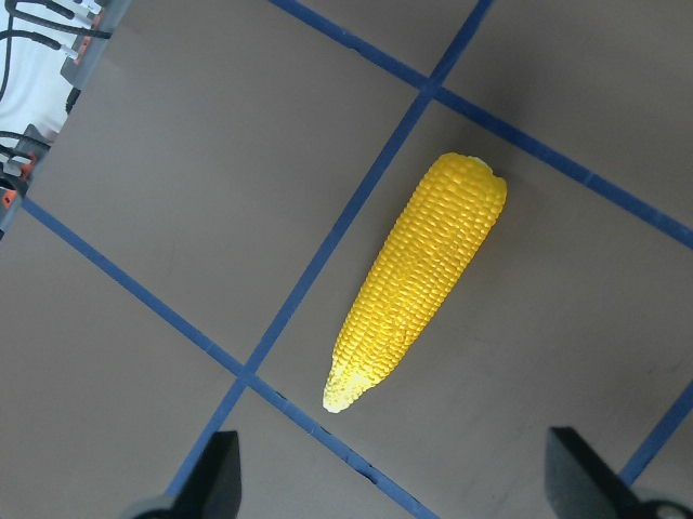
Could you tell me how far to the left or right the corn at pixel (446, 221) is from the fingers?
Right 43 millimetres

What is the remaining forward travel for the fingers to reach the corn at pixel (446, 221)?
135 millimetres

In the hand cam, gripper up or down to aim squarely at the corn at pixel (446, 221)?
Up

